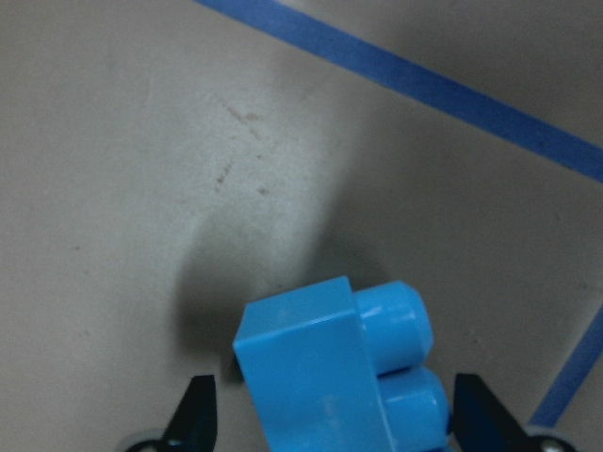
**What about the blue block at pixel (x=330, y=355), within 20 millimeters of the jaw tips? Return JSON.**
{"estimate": false}

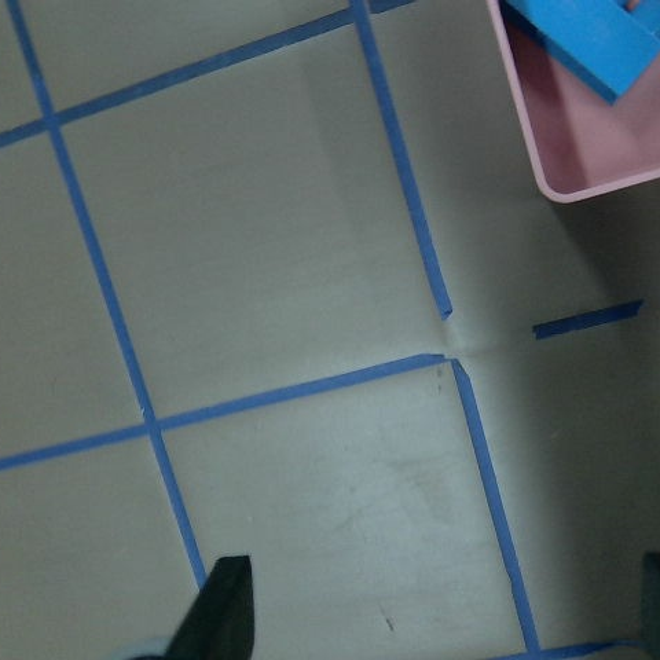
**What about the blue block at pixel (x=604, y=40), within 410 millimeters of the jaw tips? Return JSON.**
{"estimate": true}

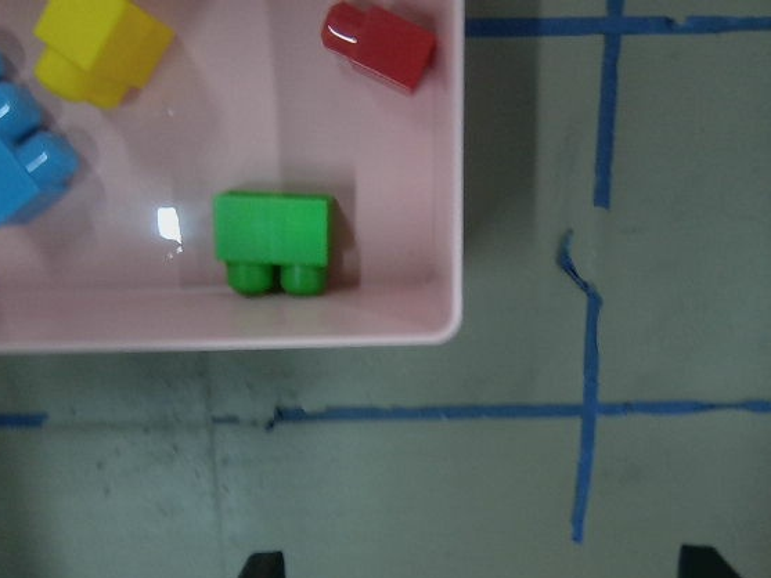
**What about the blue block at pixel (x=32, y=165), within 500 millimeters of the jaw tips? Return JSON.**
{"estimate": true}

